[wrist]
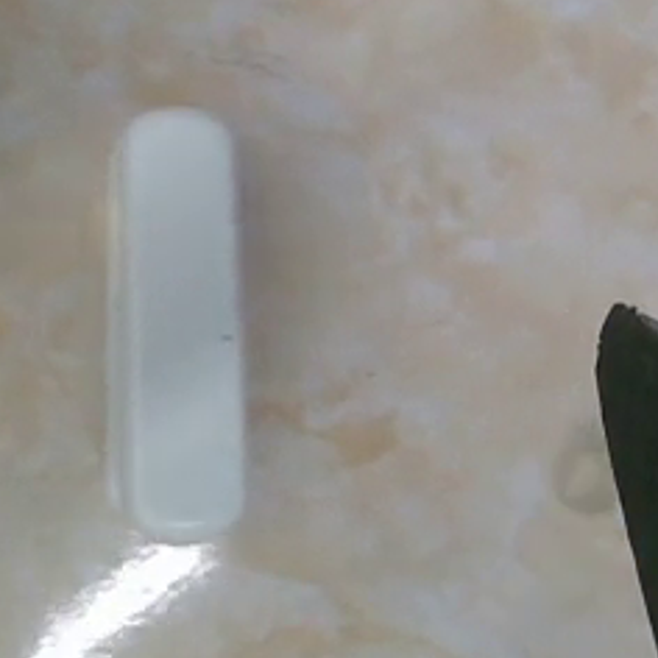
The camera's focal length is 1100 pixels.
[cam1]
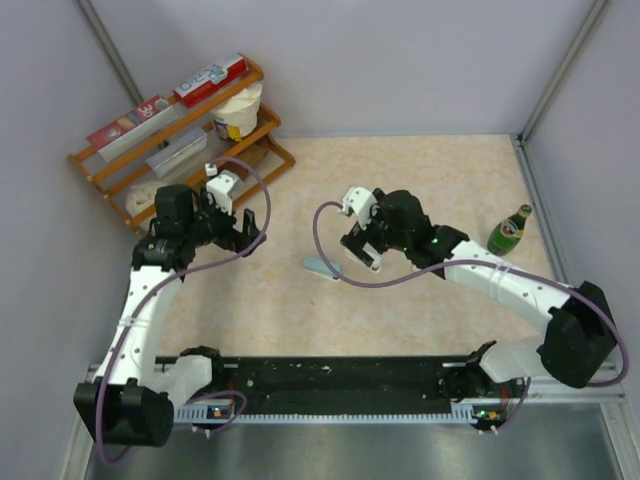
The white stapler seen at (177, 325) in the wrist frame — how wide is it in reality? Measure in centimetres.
3.3 cm
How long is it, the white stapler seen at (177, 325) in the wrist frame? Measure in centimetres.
10.2 cm
